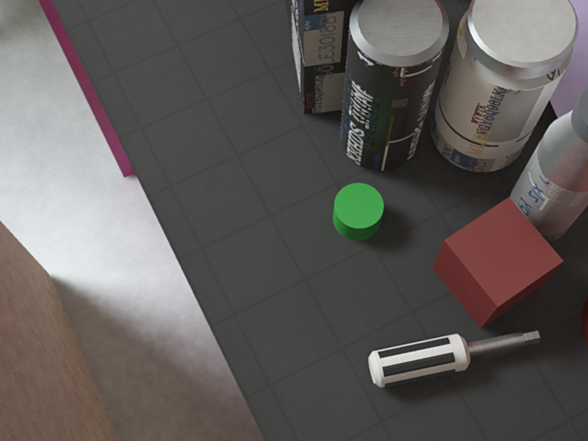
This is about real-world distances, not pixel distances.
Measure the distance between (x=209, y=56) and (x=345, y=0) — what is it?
158 mm

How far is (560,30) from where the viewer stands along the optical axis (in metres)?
0.434

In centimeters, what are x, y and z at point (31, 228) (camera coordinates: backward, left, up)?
(-140.4, 45.2, -1.3)

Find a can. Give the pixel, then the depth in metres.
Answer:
[390,79], 0.438 metres

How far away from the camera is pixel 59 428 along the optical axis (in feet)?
2.956

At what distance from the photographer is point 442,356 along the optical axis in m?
0.476

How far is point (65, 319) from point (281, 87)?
2.827ft

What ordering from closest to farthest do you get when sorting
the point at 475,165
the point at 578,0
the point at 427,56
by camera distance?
the point at 427,56, the point at 475,165, the point at 578,0

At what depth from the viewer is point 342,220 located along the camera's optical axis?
0.511 m

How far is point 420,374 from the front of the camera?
1.569 ft

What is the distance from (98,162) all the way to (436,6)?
109.9cm

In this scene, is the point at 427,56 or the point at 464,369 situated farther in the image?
the point at 464,369

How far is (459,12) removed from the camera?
0.595m

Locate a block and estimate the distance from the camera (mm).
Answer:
(495, 262), 471 mm

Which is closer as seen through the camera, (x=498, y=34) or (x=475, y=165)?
(x=498, y=34)

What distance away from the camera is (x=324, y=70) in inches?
20.31

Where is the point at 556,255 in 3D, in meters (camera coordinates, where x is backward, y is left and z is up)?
(-0.472, -0.152, -0.020)

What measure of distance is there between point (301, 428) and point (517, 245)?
16.7cm

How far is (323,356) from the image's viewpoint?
0.501 m
